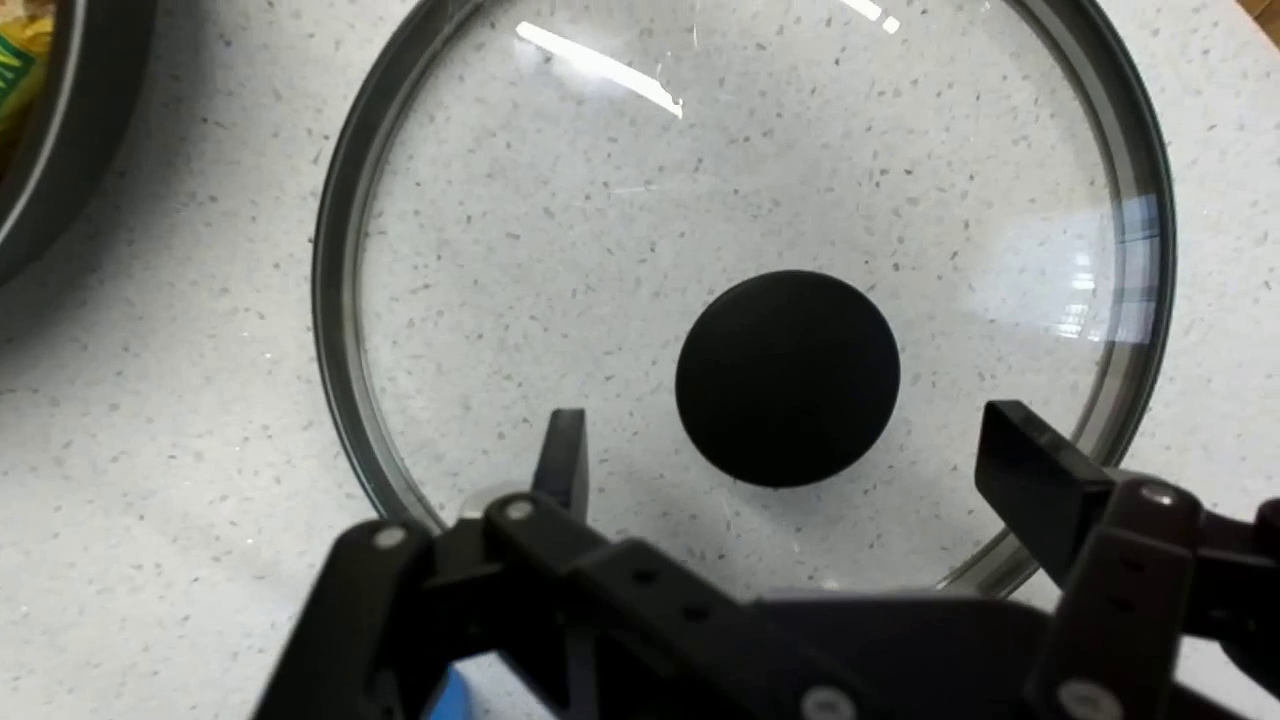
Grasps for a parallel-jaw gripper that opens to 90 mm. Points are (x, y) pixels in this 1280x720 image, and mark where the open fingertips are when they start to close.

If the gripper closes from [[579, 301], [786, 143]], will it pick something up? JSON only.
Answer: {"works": false, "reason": "slips"}

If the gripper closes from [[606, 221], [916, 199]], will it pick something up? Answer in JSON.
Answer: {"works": false, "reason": "slips"}

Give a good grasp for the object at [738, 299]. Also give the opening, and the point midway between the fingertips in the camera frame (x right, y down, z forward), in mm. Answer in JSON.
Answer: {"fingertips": [[657, 432], [877, 268]], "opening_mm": 80, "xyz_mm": [35, 0, 214]}

